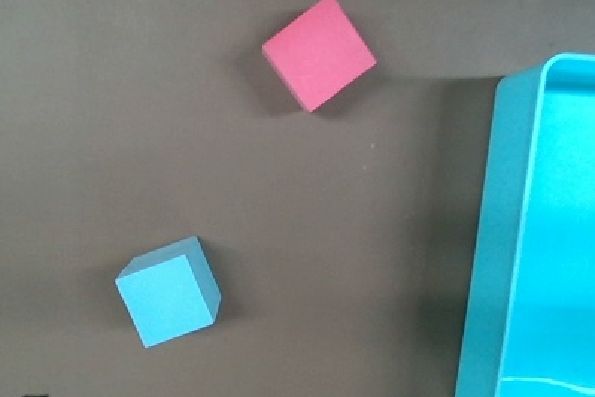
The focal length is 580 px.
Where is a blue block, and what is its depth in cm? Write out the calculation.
Pixel: (169, 290)
Opposite edges: (129, 308), (212, 275)
Apparent span = √((212 - 129)² + (308 - 275)²) = 89 px
Physical span ≈ 7.2 cm
Depth = focal length · physical span / apparent span = 580 · 7.2 / 89 = 46.9 cm
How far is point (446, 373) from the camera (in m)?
0.517
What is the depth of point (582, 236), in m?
0.492
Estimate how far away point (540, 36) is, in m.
0.463
